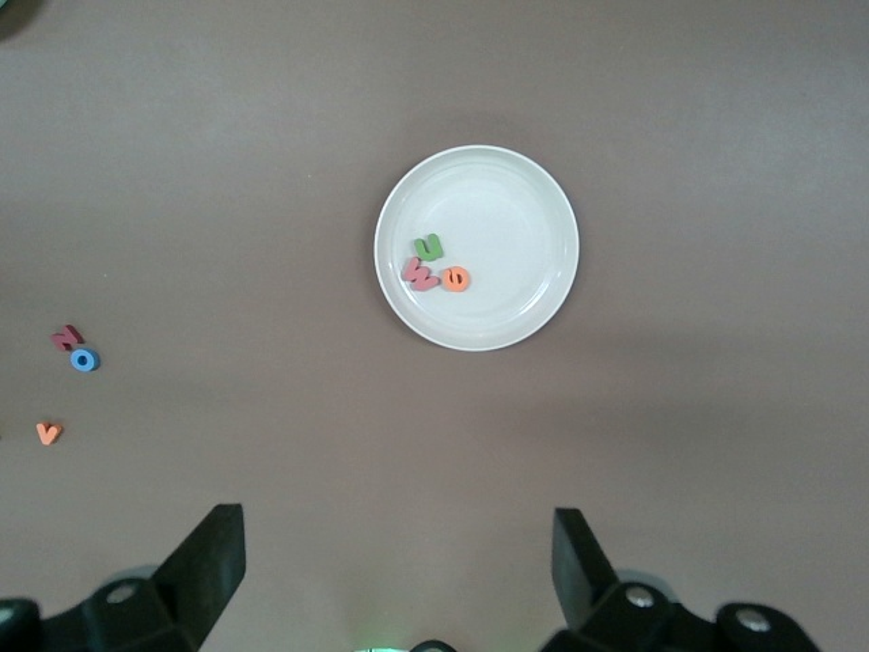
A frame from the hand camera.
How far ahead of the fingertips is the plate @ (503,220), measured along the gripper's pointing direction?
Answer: The plate is 37.3 centimetres ahead.
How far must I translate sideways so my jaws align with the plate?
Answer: It comes to 7.9 centimetres right.
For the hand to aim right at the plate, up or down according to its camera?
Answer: Camera frame says up.
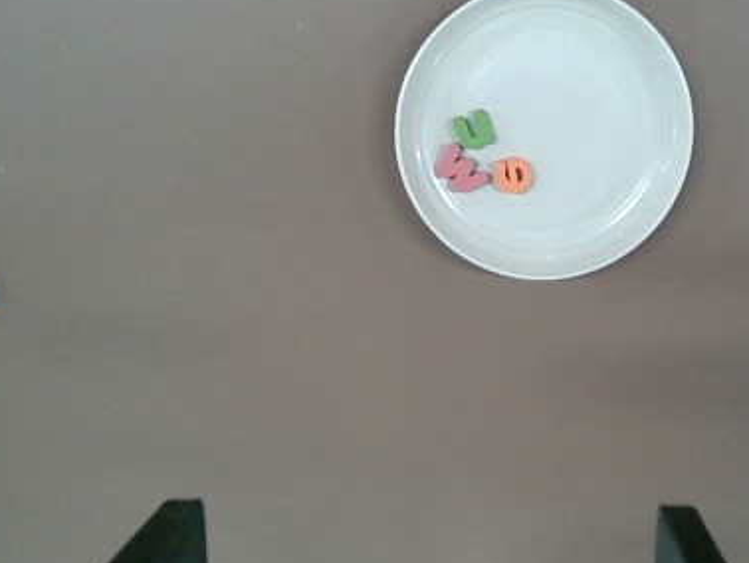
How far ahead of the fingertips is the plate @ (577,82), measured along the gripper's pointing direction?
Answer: The plate is 37.4 centimetres ahead.
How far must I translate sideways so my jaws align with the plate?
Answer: It comes to 7.5 centimetres right.
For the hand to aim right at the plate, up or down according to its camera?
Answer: Camera frame says up.
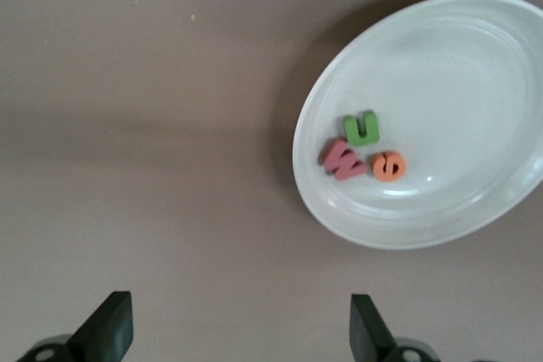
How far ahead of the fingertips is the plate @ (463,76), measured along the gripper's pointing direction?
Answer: The plate is 10.3 centimetres ahead.
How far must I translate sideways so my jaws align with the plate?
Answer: It comes to 14.6 centimetres right.
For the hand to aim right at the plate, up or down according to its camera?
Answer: Camera frame says up.
